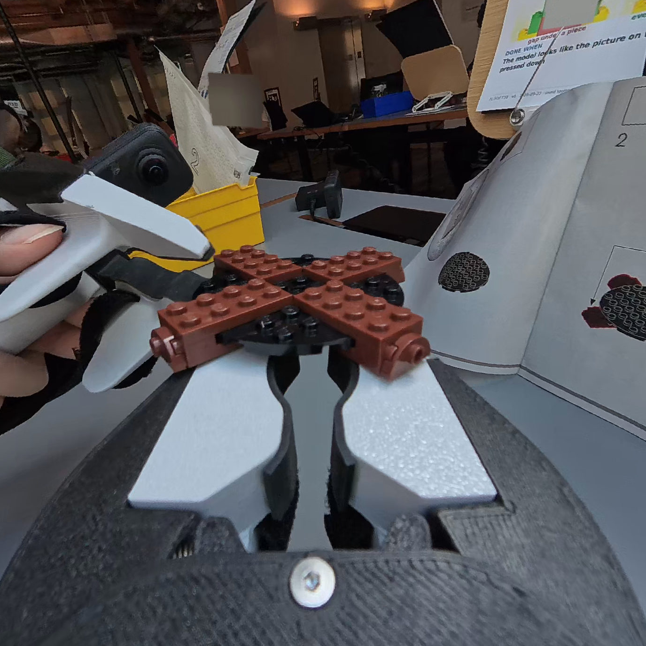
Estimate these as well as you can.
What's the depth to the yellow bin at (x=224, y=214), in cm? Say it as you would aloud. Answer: Fifty-six centimetres.
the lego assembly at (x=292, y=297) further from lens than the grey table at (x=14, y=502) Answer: No.
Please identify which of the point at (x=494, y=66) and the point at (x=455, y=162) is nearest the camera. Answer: The point at (x=494, y=66).
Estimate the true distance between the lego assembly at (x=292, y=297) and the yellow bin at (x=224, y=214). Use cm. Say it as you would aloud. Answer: Fifty-one centimetres.
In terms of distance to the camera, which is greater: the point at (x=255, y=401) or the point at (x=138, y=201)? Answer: The point at (x=138, y=201).
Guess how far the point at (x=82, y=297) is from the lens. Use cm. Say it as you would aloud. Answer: Eighteen centimetres.
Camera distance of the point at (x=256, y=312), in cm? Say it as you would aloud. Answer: Ten centimetres.
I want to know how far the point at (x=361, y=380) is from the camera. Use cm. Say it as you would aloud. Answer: Nine centimetres.
